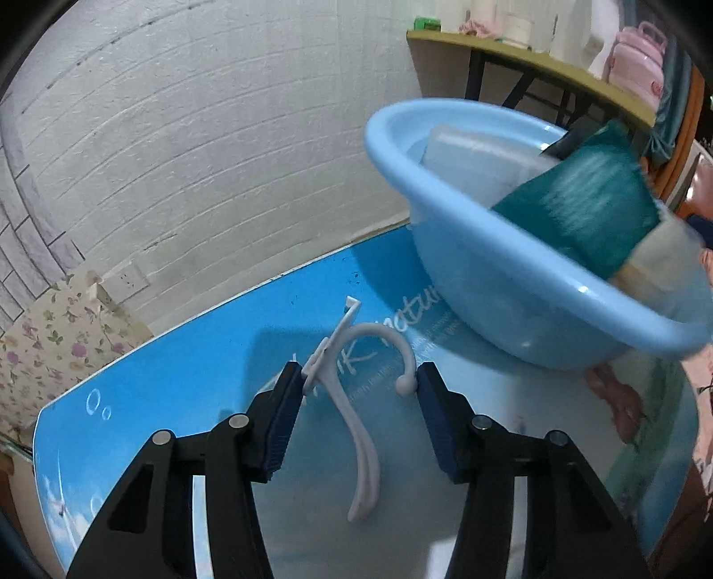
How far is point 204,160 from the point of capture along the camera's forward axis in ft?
1.46

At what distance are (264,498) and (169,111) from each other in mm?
583

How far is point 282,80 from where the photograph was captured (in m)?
0.41

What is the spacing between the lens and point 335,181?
691mm

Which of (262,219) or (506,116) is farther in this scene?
(262,219)

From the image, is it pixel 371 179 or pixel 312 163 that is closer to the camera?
pixel 312 163

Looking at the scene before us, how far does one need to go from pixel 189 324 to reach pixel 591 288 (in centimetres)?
21.6

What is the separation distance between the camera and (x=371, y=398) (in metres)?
0.13

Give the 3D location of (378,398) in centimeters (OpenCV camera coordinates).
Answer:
(1.0, 5.1, 13.3)

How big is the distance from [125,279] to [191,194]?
0.27 m

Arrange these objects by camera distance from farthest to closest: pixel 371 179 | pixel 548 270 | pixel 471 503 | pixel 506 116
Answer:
pixel 371 179 > pixel 506 116 > pixel 548 270 > pixel 471 503

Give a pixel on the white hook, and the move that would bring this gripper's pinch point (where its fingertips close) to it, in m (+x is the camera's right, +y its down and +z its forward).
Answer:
(366, 453), offset (0.004, 0.037, -0.019)

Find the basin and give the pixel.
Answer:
[512, 285]

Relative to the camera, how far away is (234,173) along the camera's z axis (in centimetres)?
51.1

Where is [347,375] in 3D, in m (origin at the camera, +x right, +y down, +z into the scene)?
(-0.006, 0.041, 0.140)

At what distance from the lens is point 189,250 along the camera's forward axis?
565 millimetres

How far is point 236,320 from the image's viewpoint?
0.546ft

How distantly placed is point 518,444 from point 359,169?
761mm

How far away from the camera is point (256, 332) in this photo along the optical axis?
0.16 m

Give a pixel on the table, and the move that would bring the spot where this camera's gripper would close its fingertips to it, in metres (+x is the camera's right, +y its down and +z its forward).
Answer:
(178, 378), offset (-0.113, 0.016, 0.009)
